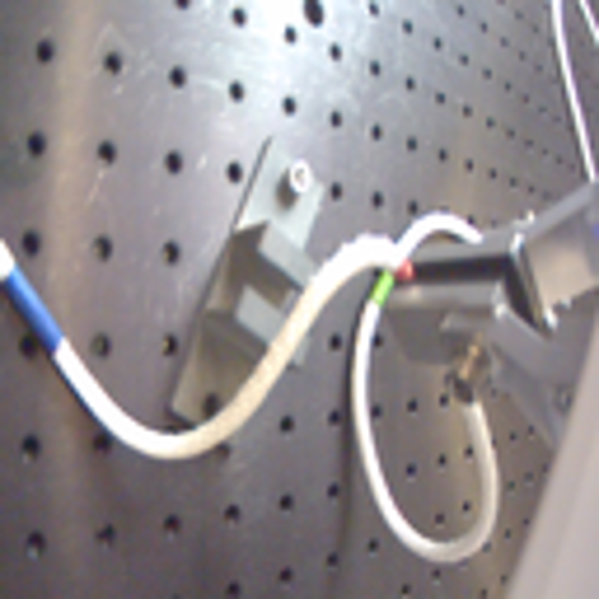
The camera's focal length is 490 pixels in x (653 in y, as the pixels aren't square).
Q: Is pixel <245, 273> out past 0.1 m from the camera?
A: Yes
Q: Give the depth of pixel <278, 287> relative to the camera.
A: ~0.175 m
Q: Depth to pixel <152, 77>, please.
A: ~0.161 m
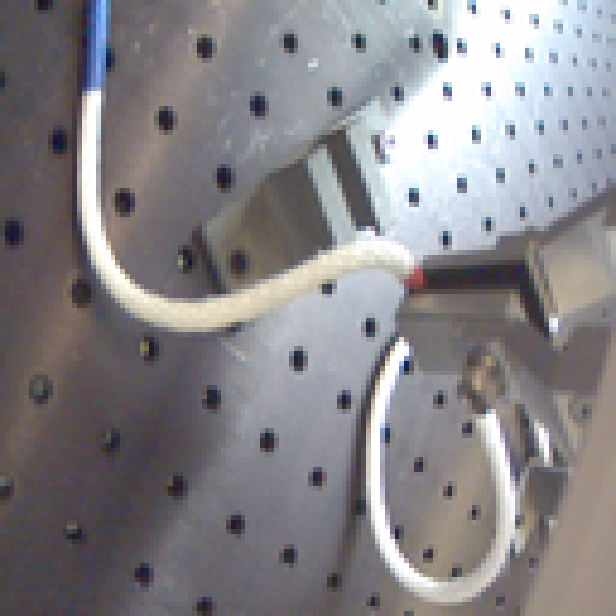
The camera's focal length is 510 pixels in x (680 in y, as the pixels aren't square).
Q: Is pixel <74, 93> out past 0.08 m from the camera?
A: Yes
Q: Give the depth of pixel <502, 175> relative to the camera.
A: ~0.252 m
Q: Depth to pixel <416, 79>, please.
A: ~0.212 m
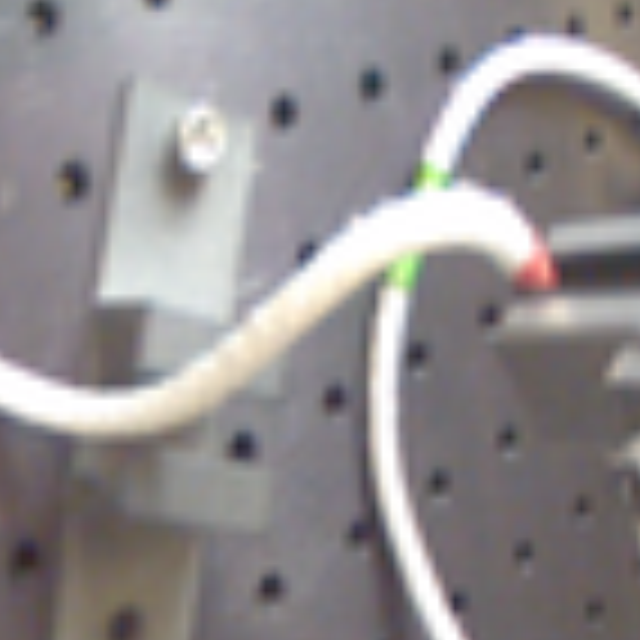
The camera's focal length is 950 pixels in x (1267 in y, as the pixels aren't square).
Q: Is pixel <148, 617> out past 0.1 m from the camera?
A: Yes
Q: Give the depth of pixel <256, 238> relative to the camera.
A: ~0.196 m
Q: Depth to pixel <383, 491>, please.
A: ~0.210 m
